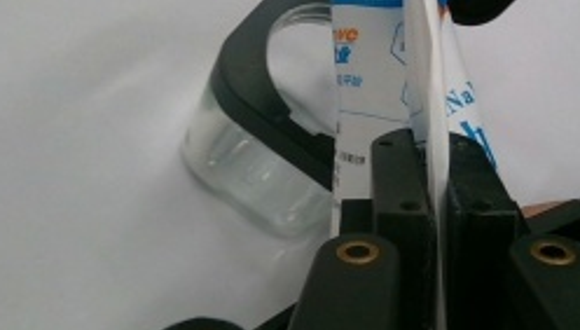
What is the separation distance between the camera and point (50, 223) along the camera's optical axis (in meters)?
0.211

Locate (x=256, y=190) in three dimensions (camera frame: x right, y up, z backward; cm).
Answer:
(-1.4, -1.2, -24.0)

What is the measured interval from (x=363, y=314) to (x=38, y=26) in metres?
0.227

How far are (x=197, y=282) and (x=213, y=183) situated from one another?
1.68 inches

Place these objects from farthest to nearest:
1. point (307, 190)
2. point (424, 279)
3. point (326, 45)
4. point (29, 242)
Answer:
point (326, 45) > point (307, 190) > point (29, 242) > point (424, 279)

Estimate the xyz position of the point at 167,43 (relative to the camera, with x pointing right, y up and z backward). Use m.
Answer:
(-0.058, 0.059, -0.258)

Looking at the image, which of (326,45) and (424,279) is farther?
(326,45)

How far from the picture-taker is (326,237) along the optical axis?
247mm

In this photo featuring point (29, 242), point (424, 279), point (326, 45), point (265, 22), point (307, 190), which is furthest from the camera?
point (326, 45)

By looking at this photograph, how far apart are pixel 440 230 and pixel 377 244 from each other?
0.018 meters

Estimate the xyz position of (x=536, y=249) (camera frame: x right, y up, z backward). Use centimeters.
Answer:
(3.6, -1.2, -7.0)

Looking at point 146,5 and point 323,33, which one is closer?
point 146,5

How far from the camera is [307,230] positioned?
9.66 inches

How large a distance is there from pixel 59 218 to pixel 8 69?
0.068m

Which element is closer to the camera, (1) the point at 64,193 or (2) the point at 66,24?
(1) the point at 64,193

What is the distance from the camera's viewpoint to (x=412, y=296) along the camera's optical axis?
8.1 cm

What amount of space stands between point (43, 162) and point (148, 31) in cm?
8.0

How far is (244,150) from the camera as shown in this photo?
0.233m

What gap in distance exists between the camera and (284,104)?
6.67 inches

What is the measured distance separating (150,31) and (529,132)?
0.795ft

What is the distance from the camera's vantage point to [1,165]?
21.4cm

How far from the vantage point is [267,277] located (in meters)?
0.231

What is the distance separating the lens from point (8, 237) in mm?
205
